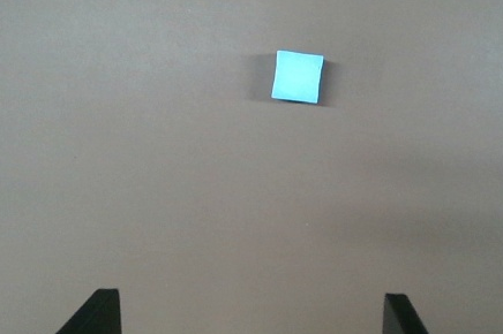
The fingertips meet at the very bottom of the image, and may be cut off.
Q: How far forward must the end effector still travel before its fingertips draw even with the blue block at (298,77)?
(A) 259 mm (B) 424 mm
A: (B) 424 mm
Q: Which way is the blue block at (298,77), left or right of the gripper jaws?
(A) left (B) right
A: (B) right
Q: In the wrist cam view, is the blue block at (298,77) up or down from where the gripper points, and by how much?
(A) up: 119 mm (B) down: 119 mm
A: (A) up: 119 mm
